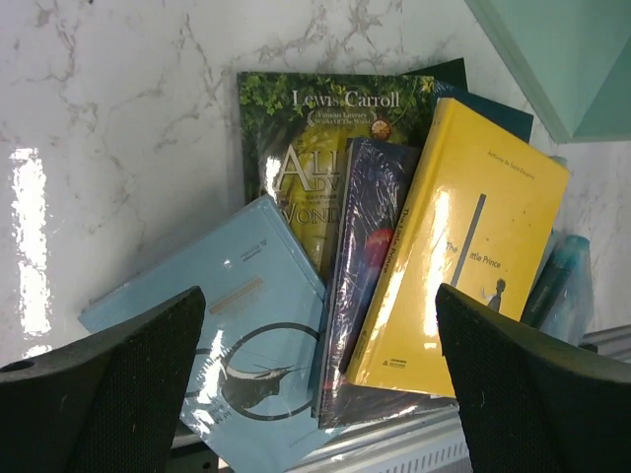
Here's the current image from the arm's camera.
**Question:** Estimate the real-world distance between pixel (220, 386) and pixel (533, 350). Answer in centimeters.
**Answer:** 25.6 cm

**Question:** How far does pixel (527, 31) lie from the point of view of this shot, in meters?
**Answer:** 0.386 m

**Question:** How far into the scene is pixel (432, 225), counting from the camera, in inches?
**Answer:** 11.0 in

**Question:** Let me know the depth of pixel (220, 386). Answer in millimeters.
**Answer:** 289 mm

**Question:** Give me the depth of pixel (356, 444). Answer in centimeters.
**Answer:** 40.1 cm

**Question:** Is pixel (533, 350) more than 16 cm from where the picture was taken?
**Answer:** no

